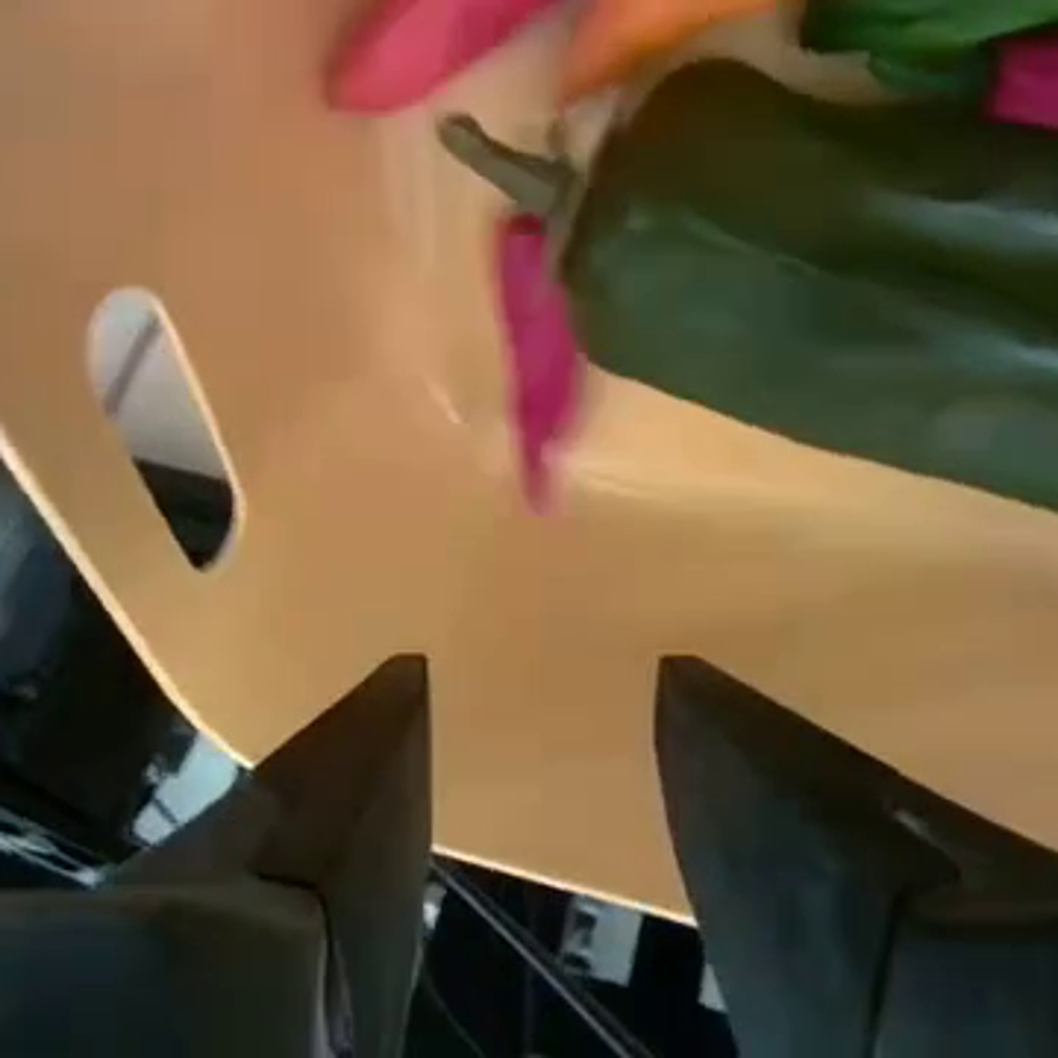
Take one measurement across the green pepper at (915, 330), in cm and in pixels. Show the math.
Actual size ≈ 4.1 cm
Opposite edges: (880, 461), (973, 118)
Size in the image = sqrt((973 - 880)^2 + (461 - 118)^2) = 355 px
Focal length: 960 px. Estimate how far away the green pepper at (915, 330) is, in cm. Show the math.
Distance = focal length * actual size / size in the image = 960 * 4.1 / 355 = 11.1 cm
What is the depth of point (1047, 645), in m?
0.166
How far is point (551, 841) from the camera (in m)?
0.158
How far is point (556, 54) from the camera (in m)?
0.129
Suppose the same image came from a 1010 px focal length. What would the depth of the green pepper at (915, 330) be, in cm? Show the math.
Distance = focal length * actual size / size in the image = 1010 * 4.1 / 355 = 11.7 cm
